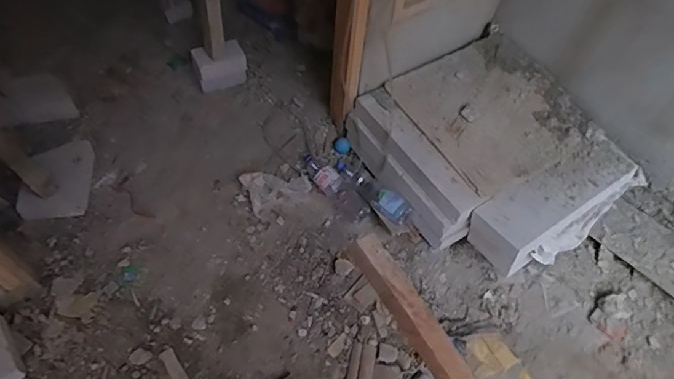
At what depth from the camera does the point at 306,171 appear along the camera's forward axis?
6.022 feet

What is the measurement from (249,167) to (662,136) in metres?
1.49

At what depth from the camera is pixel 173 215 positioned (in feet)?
5.70

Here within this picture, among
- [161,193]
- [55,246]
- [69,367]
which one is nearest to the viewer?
[69,367]

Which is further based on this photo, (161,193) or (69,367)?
(161,193)

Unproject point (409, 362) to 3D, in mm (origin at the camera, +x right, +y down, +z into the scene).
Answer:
(225, 537, 1456)

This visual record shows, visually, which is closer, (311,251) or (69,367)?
(69,367)

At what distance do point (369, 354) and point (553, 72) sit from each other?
127.8cm

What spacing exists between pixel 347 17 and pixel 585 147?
0.95 metres

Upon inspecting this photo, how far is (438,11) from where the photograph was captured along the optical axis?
1.73 meters

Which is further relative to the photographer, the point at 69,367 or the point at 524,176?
the point at 524,176

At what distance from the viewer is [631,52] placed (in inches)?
62.44

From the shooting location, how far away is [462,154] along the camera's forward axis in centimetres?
165.4

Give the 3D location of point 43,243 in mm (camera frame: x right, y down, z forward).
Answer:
(-971, 179, 1584)

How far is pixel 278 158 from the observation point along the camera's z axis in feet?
6.13

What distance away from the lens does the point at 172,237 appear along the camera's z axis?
1687mm

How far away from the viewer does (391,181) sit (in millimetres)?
1721

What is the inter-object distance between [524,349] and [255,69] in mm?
1546

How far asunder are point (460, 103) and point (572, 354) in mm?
939

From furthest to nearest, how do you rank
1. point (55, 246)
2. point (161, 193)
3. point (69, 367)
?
point (161, 193)
point (55, 246)
point (69, 367)

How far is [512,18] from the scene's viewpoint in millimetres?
1891

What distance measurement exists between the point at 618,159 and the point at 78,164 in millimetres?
1884

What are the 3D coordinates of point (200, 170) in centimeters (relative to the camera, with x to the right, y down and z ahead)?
(-52.5, -7.4, 183.6)
